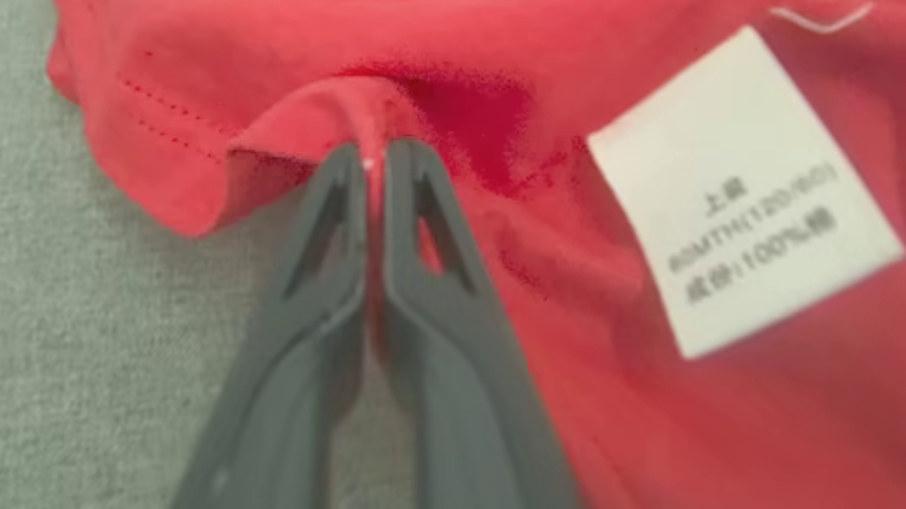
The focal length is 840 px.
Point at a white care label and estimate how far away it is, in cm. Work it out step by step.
Position in the image: (744, 185)
Edge pixels: (645, 255), (832, 136)
Apparent span = √((832 - 645)² + (255 - 136)²) = 222 px
Real span ≈ 2.6 cm
Depth = focal length · real span / apparent span = 840 · 2.6 / 222 = 9.8 cm
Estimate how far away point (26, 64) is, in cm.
19.1
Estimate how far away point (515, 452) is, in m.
0.065
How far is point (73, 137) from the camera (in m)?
0.176
